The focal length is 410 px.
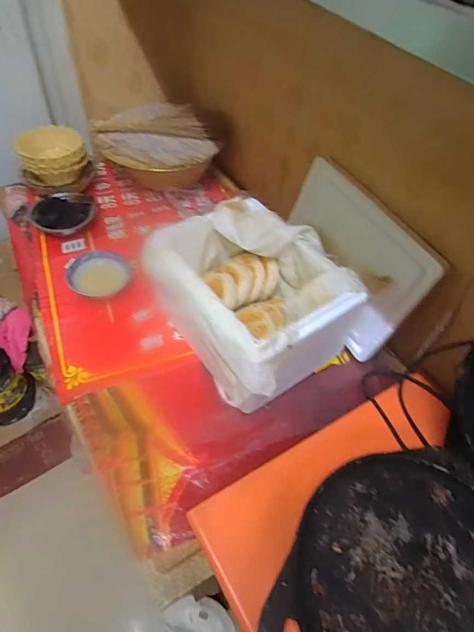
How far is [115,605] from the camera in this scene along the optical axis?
1113 mm

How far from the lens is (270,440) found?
79.0 centimetres

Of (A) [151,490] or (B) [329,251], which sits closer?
(A) [151,490]

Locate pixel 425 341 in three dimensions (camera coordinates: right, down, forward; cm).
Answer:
(39.2, 5.3, 85.3)

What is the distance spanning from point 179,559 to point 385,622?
31.5cm

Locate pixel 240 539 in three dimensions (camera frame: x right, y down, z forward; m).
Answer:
(0.006, 0.370, 0.682)

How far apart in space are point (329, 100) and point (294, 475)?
2.506ft

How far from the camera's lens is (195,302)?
0.745m

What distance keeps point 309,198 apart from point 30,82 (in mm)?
908

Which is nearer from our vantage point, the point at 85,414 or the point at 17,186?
the point at 85,414

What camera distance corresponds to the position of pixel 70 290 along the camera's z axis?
1.001m

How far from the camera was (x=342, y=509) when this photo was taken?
65.0 cm

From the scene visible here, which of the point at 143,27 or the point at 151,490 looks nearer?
the point at 151,490

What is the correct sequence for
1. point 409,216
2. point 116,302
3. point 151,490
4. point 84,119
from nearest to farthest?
point 151,490 < point 409,216 < point 116,302 < point 84,119

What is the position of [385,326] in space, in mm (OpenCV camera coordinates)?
(306, 21, 849)

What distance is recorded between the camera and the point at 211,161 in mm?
1290

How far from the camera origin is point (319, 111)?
35.53 inches

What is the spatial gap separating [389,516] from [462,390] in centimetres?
23.6

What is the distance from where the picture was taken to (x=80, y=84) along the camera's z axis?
1206mm

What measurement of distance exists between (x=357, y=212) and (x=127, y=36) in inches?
34.21

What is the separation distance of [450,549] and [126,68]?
139.7 cm

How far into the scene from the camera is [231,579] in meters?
0.633

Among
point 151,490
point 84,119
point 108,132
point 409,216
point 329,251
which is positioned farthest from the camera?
point 84,119
